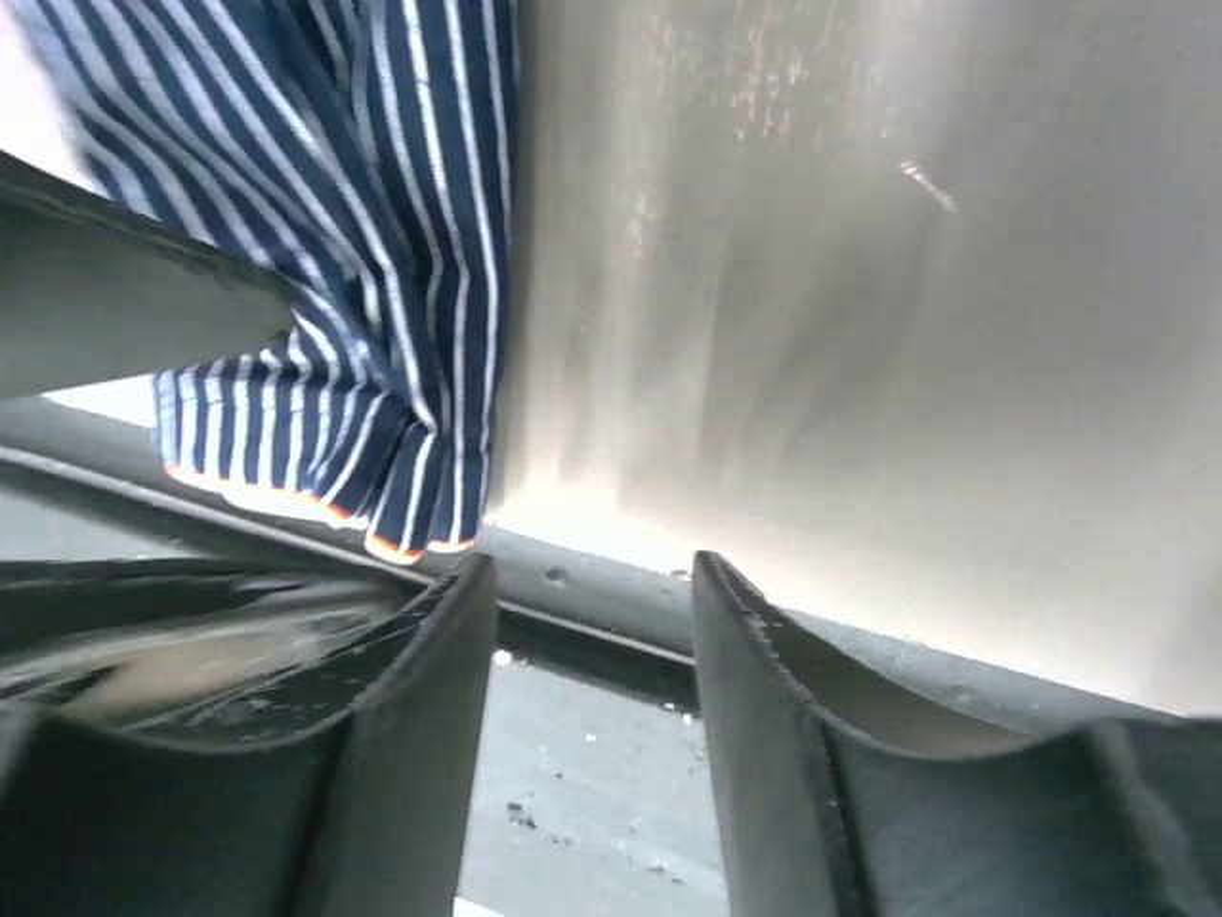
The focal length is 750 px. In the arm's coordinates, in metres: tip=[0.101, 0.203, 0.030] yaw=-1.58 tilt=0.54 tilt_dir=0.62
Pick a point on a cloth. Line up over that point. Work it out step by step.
Cloth: at (319, 138)
Spot straight below the gripper: (629, 508)
Error right in the picture ≈ -0.053 m
Error up in the picture ≈ 0.078 m
Picture right, in the arm's axes = (cos(yaw), sin(yaw)) = (cos(-1.58), sin(-1.58)) = (-0.009, -1.000)
Picture up, in the arm's axes = (-sin(yaw), cos(yaw)) = (1.000, -0.009)
Move = error right × picture right + error up × picture up = -0.053 × (-0.009, -1.000) + 0.078 × (1.000, -0.009) = (0.078, 0.052) m
New position = tip + move = (0.101, 0.203) + (0.078, 0.052) = (0.179, 0.255) m
Distance to move = √(0.078² + 0.052²) = 0.094 m
Lined up before the move (within 0.02 m)? 0.094 ≥ 0.02, so no
